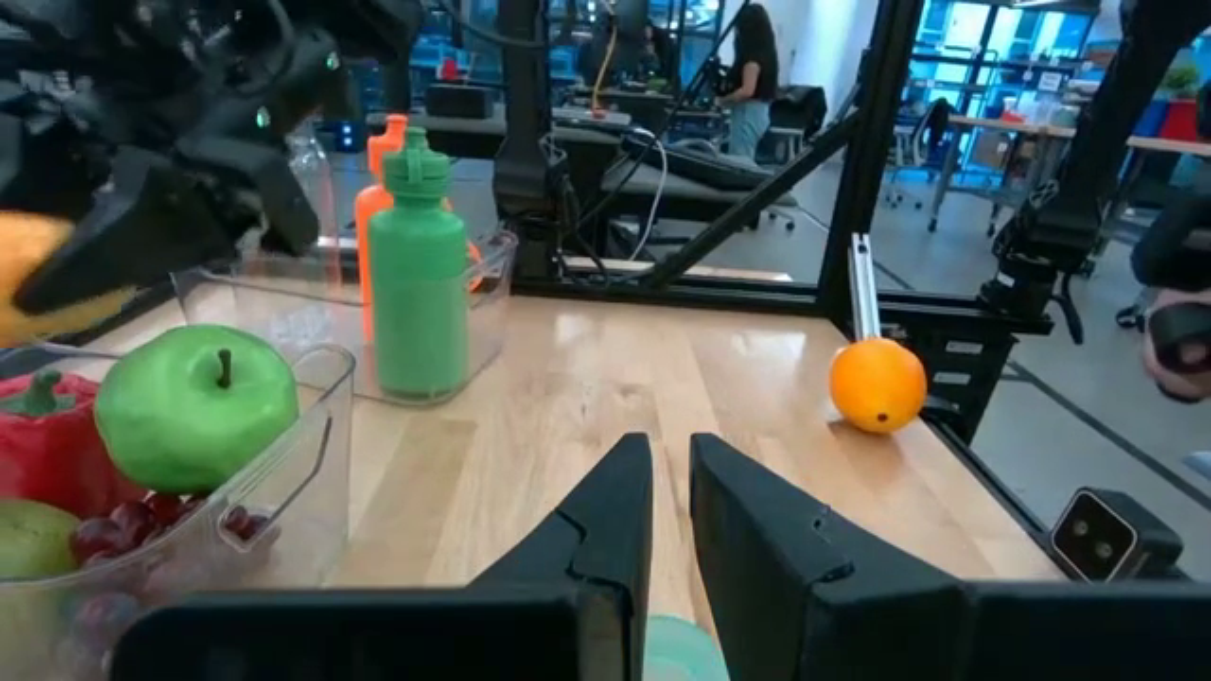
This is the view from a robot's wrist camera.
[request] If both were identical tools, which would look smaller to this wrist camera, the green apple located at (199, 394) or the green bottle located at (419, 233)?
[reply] the green bottle
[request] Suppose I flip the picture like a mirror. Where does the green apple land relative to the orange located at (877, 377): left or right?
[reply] right
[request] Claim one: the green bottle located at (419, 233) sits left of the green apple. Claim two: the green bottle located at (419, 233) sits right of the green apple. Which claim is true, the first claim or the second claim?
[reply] the second claim
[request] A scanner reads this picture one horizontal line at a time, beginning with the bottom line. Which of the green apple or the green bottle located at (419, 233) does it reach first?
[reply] the green apple
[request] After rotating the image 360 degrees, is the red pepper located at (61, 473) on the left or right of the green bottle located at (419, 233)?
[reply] left
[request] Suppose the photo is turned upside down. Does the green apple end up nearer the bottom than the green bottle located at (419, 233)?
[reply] no
